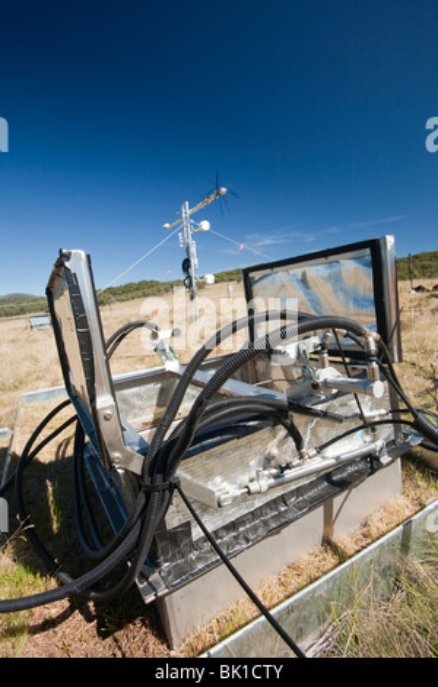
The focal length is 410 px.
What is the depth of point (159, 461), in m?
1.272
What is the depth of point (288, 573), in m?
1.841
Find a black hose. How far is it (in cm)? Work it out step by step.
Pixel: (244, 360)
Endpoints: (167, 471), (343, 317)
Size in the image = sqrt((343 - 167)^2 + (471 - 317)^2) = 234 px
Actual size: about 70.6 cm
Depth = focal length * actual size / size in the image = 410 * 70.6 / 234 = 123.7 cm
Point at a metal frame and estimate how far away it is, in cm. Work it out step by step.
Pixel: (88, 358)
Endpoints: (62, 250), (114, 467)
Size in the image = sqrt((114 - 62)^2 + (467 - 250)^2) = 223 px
Actual size: about 65.8 cm
Depth = focal length * actual size / size in the image = 410 * 65.8 / 223 = 121.0 cm
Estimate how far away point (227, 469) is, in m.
1.607
